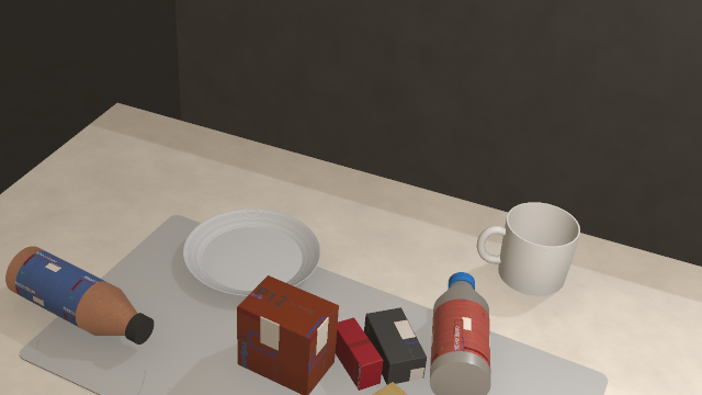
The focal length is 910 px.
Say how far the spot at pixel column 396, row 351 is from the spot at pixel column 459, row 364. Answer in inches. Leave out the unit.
2.9
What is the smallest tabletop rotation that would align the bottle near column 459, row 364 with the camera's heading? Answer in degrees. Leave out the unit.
3
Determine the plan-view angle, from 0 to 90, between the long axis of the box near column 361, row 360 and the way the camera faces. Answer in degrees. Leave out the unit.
29
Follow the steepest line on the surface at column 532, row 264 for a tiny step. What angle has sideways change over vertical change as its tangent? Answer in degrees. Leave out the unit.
2
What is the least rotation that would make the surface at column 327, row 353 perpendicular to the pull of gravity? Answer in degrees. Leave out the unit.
90
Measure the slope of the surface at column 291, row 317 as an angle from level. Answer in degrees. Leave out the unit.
0
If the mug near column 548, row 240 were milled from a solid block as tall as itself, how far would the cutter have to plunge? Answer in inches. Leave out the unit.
2.8
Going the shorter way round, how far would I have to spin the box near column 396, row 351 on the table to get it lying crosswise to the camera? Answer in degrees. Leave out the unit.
72
